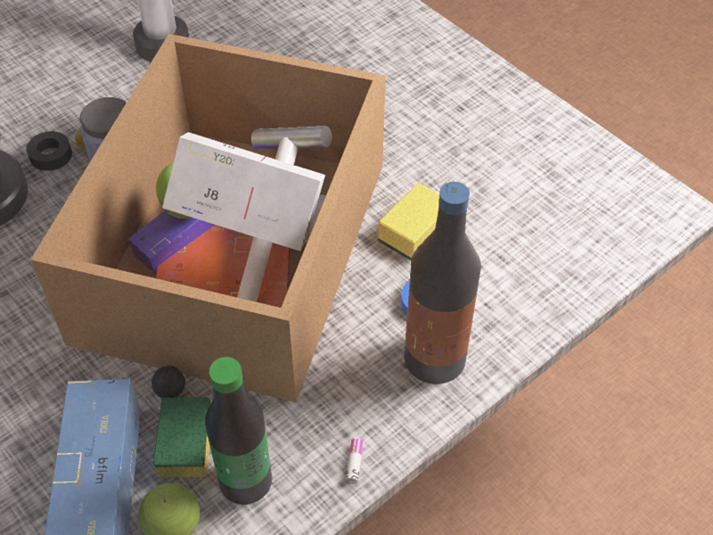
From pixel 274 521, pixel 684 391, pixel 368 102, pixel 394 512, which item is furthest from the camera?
pixel 684 391

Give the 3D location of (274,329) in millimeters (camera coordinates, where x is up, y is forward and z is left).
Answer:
(-67, 1088, 89)

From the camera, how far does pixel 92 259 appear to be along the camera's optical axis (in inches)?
48.84

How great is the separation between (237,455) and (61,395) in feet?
0.961

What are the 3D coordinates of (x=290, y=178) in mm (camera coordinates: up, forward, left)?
(101, 1156, 75)

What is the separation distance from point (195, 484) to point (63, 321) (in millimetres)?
255

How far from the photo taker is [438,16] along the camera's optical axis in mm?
1643

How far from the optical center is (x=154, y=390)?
1182 mm

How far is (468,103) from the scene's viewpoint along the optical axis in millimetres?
1517

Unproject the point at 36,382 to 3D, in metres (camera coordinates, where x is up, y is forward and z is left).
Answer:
(-0.138, 1.217, 0.385)

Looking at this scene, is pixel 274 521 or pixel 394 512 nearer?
pixel 274 521

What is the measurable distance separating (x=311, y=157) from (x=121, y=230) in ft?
0.970

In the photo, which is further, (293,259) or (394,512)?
(394,512)

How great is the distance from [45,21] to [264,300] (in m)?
0.688

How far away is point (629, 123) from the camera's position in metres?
2.423

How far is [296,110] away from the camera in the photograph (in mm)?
1378

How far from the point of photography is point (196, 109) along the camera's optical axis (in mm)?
1432

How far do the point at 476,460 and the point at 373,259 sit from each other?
2.245ft

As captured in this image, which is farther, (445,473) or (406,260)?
(445,473)

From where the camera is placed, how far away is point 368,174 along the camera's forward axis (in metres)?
1.339

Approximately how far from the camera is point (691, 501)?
1.826 metres

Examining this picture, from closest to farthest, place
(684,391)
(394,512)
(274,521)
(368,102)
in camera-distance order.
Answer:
(274,521)
(368,102)
(394,512)
(684,391)

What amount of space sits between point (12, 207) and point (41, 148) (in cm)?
12.6
